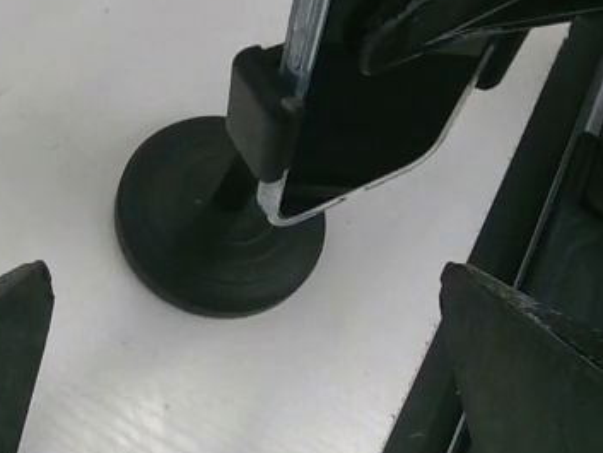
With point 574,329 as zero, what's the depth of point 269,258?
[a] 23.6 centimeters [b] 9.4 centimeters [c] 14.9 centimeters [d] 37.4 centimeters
a
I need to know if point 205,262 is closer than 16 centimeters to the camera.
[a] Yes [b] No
b
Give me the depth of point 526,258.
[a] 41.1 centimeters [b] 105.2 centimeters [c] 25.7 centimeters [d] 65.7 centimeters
a
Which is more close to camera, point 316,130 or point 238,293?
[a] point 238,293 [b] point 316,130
b
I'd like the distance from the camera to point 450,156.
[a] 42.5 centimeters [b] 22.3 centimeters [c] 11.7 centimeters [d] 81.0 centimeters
a
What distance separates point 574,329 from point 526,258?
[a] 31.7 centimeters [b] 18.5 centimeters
a
